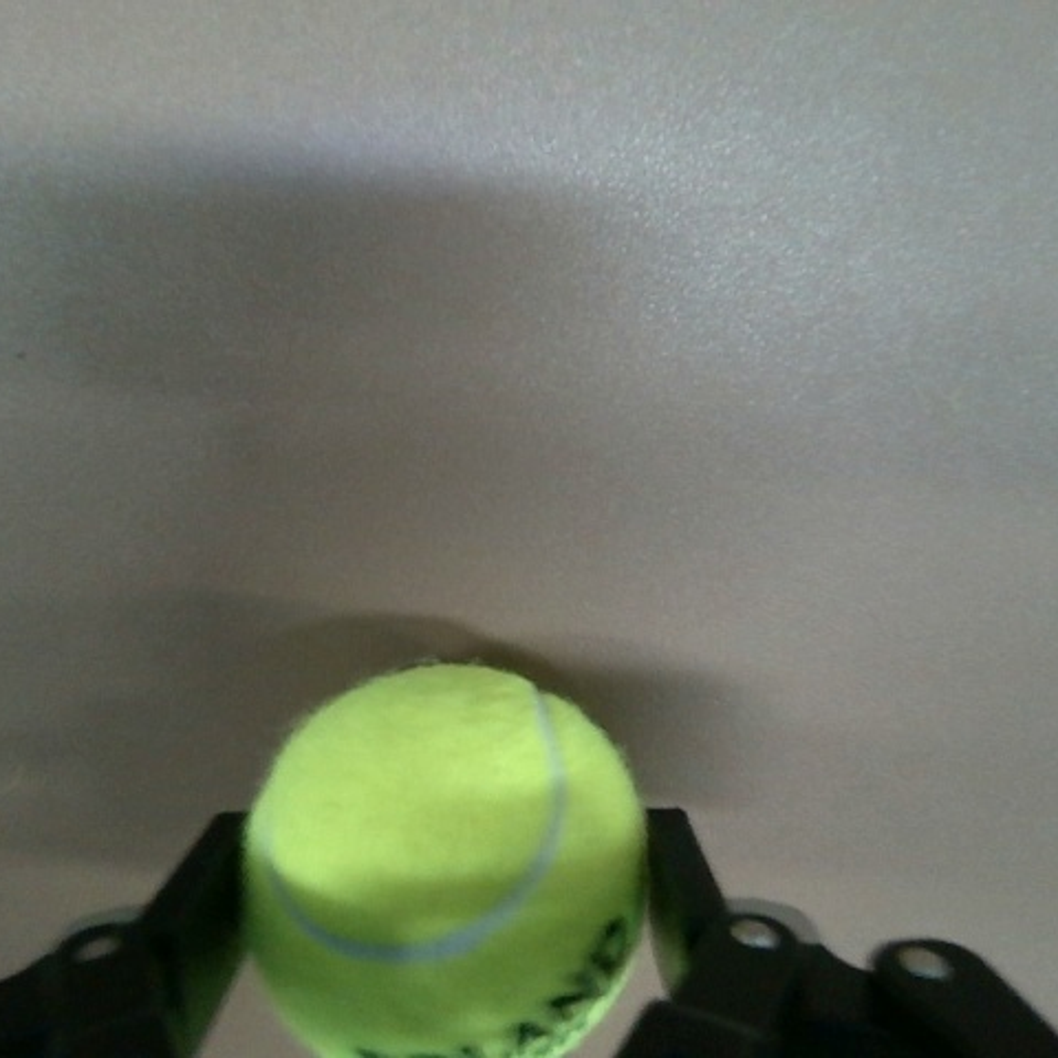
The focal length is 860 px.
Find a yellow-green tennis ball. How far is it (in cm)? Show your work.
Pixel: (446, 849)
Endpoints: (245, 860), (642, 860)
Size in the image = 642 - 245 = 397 px
Physical size ≈ 6.2 cm
Depth = focal length · physical size / size in the image = 860 · 6.2 / 397 = 13.4 cm
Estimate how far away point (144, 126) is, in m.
0.135
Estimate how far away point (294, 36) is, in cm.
13.2
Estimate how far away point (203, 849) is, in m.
0.139
